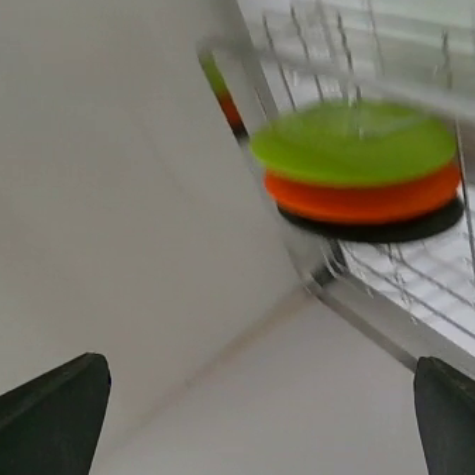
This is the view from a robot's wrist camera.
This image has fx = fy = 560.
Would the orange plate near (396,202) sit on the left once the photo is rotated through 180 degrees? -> Yes
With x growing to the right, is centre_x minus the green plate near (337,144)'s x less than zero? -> Yes
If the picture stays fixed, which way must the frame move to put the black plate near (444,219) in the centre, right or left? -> Right
